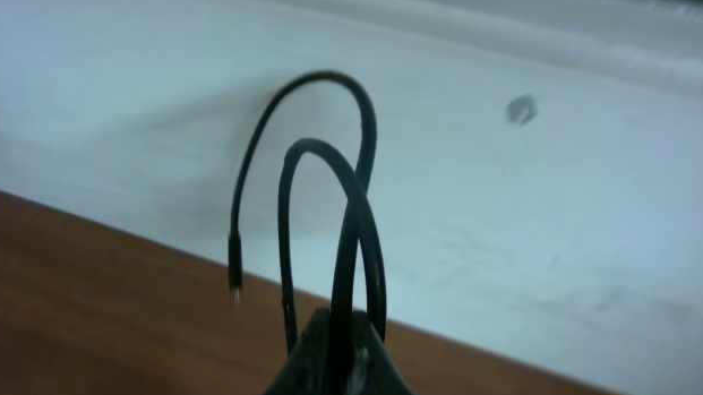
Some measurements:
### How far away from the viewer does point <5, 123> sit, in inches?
15.7 in.

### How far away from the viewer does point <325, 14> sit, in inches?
8.8 in.

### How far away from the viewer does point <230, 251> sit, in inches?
18.2 in.

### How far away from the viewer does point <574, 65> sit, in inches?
8.2 in.

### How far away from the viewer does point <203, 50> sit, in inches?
10.3 in.

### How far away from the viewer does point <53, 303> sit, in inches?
17.2 in.

